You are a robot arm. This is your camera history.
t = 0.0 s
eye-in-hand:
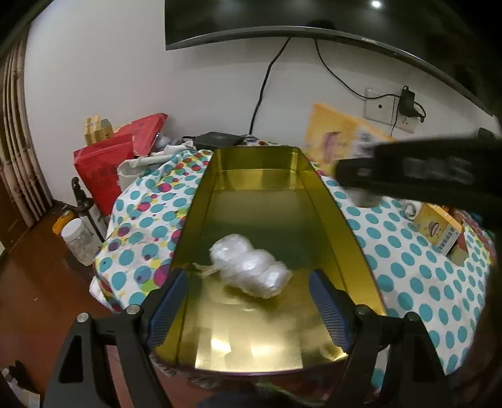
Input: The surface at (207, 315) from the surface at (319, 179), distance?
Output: 20.3 centimetres
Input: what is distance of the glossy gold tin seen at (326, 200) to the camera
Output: 21.4 centimetres
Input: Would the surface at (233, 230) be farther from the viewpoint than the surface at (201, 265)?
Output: Yes
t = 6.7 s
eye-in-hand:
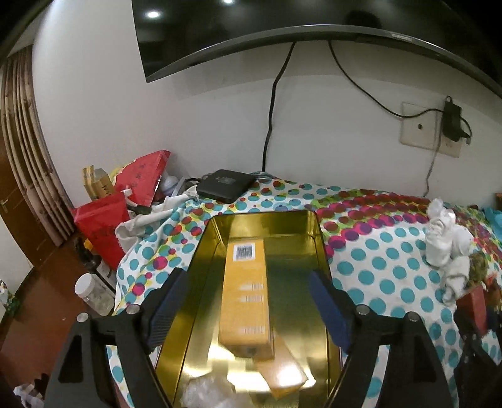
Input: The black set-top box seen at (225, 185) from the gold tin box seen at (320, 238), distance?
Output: 26.0 centimetres
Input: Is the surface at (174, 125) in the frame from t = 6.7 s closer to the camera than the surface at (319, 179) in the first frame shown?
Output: No
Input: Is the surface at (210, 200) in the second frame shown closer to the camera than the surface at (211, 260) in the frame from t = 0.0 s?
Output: No
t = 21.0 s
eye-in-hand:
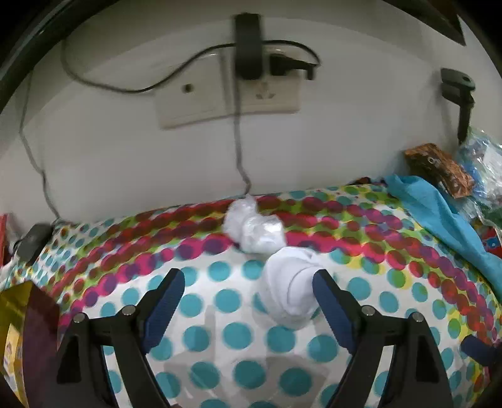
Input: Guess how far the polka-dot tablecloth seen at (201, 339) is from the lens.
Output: 13.1 centimetres
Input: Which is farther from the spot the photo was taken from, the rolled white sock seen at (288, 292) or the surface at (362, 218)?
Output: The surface at (362, 218)
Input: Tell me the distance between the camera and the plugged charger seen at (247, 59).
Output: 12.7 centimetres
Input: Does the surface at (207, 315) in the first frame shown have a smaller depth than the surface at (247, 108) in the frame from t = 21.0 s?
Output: Yes
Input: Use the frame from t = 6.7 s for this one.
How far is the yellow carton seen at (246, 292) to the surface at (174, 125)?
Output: 49.2 centimetres
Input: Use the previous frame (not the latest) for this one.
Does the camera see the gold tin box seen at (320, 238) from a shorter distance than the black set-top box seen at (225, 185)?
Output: Yes
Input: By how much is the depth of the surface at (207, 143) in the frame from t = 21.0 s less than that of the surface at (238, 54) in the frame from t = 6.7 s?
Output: 6.6 centimetres
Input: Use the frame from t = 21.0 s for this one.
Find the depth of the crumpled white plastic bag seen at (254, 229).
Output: 16.9 centimetres
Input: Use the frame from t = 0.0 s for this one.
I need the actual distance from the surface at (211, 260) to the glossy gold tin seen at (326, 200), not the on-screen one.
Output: 14.9 centimetres
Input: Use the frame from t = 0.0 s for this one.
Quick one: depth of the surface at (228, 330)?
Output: 14.5 centimetres
